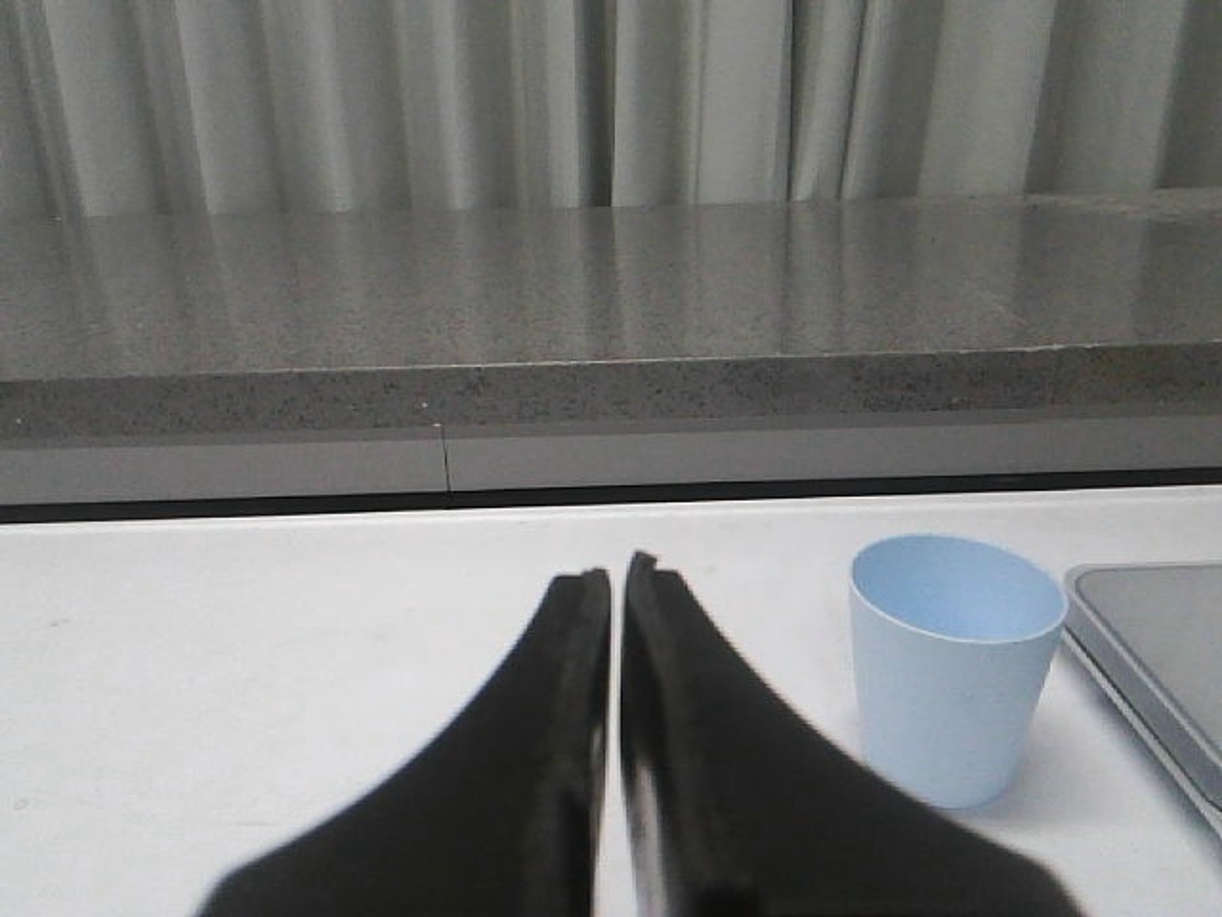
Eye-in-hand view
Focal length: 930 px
The z-distance from the camera to the cup is 320 mm.
Judging from the image, the cup is about 102 mm long.
